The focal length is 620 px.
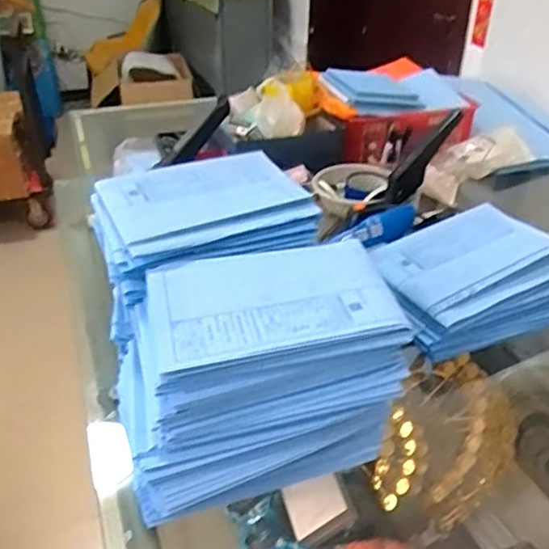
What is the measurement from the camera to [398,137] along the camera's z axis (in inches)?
57.19

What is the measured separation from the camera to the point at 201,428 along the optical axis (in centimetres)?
71.8

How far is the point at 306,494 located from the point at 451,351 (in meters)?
0.78

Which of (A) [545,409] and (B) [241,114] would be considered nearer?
(B) [241,114]

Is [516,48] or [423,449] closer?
[423,449]

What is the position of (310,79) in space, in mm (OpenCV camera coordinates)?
(85, -475, 1531)

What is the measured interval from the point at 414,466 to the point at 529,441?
877 millimetres

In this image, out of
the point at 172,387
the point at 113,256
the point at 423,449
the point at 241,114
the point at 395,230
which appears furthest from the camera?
the point at 423,449

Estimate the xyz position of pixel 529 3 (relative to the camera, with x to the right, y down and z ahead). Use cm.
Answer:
(73.9, -78.4, 184.4)

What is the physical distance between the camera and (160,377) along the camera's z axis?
691 millimetres

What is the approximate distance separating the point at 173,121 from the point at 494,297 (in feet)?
6.59

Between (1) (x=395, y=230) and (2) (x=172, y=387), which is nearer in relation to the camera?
(2) (x=172, y=387)

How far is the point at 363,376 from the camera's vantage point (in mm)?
742

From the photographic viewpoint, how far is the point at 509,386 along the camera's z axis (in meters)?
2.27

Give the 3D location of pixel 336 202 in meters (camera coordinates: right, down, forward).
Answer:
(0.135, -0.157, 1.368)

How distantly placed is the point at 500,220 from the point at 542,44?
0.95m

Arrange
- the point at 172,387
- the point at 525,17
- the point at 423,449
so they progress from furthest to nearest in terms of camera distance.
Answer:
the point at 525,17
the point at 423,449
the point at 172,387

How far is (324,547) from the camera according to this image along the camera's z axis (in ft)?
5.11

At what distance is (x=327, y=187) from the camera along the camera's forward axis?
1378 millimetres

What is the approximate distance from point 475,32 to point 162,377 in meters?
1.86

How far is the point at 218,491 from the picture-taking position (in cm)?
73.2

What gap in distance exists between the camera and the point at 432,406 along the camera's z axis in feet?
5.83

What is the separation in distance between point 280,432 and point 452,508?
1052 mm
